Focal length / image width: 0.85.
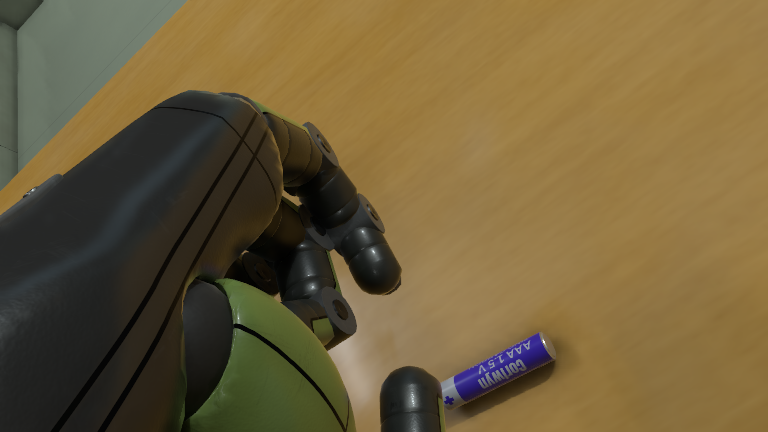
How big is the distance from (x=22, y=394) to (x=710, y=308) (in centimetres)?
19.3

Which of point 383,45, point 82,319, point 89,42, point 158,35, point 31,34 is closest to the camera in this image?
point 82,319

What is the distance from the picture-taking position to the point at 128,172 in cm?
10.4

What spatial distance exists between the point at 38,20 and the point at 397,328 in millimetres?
2181

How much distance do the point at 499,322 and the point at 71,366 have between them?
0.609ft

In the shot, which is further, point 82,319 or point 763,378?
point 763,378

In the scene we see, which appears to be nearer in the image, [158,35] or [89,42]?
[158,35]

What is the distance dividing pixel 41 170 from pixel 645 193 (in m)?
0.460

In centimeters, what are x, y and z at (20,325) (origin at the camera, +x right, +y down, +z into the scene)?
(-4.1, 1.2, 7.3)

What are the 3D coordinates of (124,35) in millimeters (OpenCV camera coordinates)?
(-652, -453, 1644)

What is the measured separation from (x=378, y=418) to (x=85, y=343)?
0.633 feet

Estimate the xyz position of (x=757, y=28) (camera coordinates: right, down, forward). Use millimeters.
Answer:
(129, -65, 227)

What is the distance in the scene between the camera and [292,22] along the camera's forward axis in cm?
39.0

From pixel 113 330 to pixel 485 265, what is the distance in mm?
188

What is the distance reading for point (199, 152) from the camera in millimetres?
114

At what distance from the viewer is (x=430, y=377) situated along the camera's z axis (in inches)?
6.53

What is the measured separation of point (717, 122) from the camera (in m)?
0.223

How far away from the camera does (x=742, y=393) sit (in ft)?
0.622

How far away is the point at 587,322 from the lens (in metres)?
0.223

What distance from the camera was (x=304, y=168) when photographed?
0.171 m

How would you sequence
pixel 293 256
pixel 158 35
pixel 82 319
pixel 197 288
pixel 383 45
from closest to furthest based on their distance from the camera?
pixel 82 319 < pixel 197 288 < pixel 293 256 < pixel 383 45 < pixel 158 35

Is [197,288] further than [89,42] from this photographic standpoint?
No

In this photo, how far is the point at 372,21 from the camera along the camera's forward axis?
1.141ft
